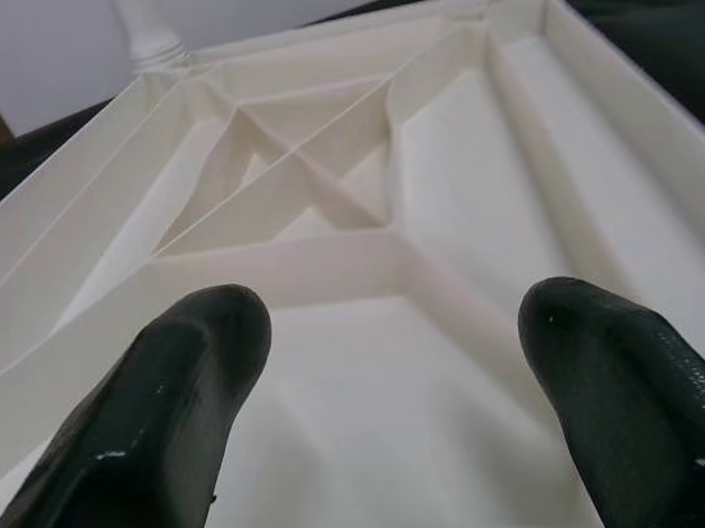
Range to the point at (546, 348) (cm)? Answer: 9.3 cm.
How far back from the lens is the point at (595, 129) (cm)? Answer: 21.5 cm.
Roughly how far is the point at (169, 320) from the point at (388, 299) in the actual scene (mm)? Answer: 110 mm.
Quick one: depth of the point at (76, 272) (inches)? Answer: 8.7 in.
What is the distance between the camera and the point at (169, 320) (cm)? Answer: 7.7 cm.
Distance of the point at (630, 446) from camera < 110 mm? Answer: Yes.
